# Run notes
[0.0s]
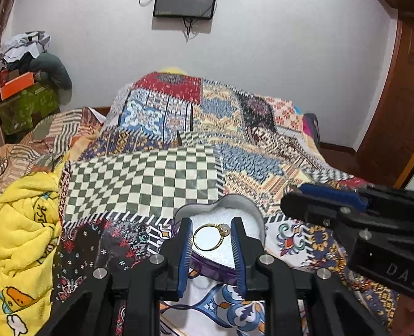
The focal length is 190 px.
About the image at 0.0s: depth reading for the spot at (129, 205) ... 21.4 centimetres
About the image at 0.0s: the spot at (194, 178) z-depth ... 26.3 centimetres
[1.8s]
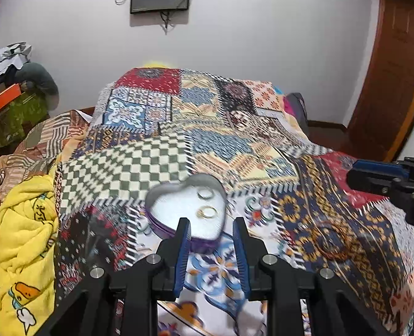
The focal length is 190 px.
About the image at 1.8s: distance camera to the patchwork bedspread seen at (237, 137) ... 37.3 centimetres
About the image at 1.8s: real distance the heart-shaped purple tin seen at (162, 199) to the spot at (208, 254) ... 8.7 centimetres
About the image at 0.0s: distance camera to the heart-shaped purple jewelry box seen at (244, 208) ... 21.7 centimetres
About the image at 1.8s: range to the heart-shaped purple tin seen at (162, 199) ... 23.0 centimetres
